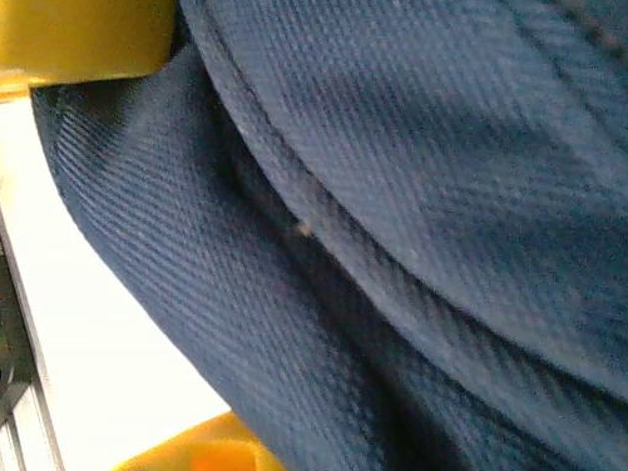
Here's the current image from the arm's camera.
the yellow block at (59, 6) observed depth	0.067 meters
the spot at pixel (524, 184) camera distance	0.056 meters
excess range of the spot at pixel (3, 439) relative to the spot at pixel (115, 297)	0.043 meters
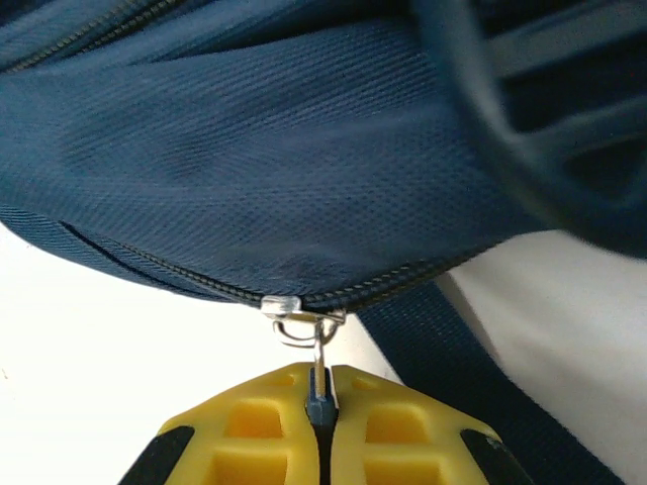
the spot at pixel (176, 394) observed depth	0.148 meters
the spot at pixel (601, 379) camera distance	0.097 meters
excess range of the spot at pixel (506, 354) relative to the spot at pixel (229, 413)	0.038 meters
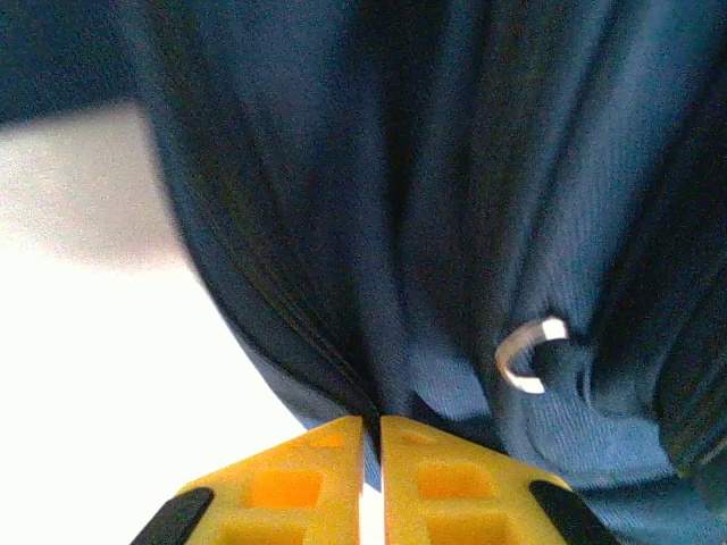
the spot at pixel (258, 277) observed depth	0.096 meters
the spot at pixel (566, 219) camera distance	0.071 meters
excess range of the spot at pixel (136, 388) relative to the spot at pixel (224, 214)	0.027 meters
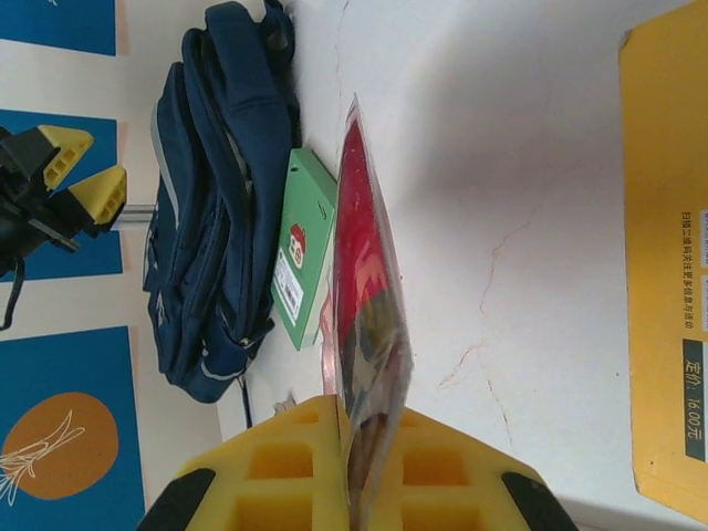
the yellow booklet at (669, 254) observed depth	0.121 meters
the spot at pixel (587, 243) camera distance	0.157 meters
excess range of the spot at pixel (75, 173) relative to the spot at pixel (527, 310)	0.582 meters
